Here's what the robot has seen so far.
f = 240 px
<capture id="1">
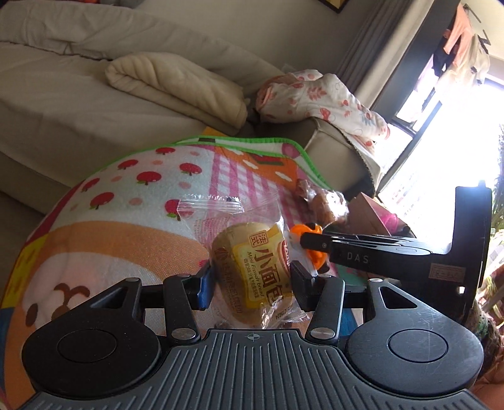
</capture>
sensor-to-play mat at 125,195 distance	22.4 cm
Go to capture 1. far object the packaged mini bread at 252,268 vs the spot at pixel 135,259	the spot at pixel 135,259
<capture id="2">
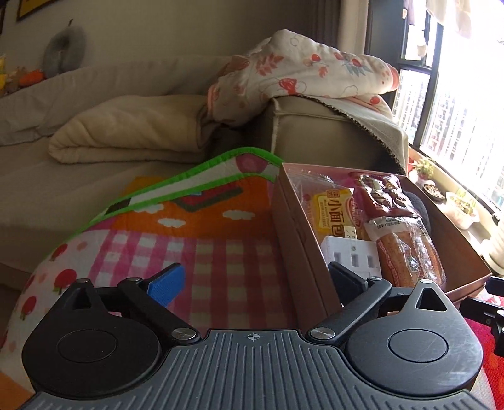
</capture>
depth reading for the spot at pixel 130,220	24.9 cm
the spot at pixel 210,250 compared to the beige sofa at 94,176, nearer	the spot at pixel 210,250
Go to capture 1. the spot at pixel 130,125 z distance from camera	46.7 cm
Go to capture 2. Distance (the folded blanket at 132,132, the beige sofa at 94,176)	13.7 cm
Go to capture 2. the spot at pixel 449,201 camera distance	135.2 cm
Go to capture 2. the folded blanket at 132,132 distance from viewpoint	46.1 cm
